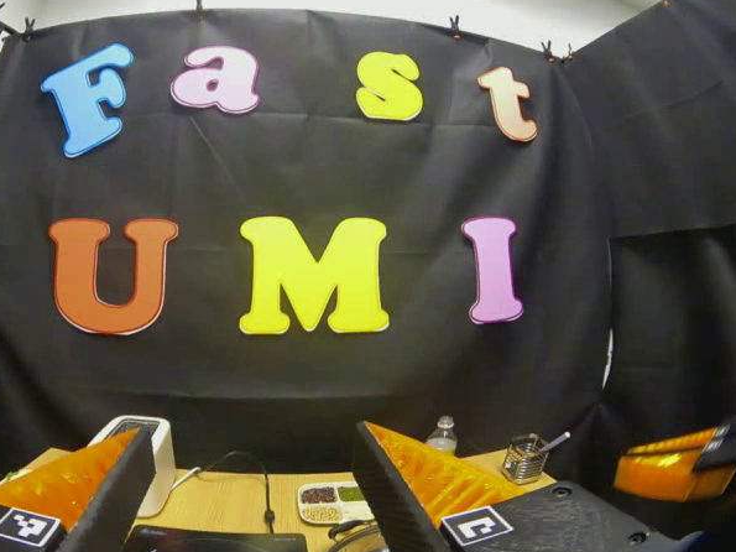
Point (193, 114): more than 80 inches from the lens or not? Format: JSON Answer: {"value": false}
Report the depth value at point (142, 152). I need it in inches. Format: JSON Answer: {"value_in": 30.6}
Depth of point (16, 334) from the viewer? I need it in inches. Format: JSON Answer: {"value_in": 24.7}
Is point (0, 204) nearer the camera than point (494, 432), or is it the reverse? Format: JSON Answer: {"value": "point (0, 204)"}
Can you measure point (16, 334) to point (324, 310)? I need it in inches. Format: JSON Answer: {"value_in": 29.0}
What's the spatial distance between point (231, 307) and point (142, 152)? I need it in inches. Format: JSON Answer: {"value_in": 18.6}
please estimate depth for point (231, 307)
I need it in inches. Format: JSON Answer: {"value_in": 32.4}
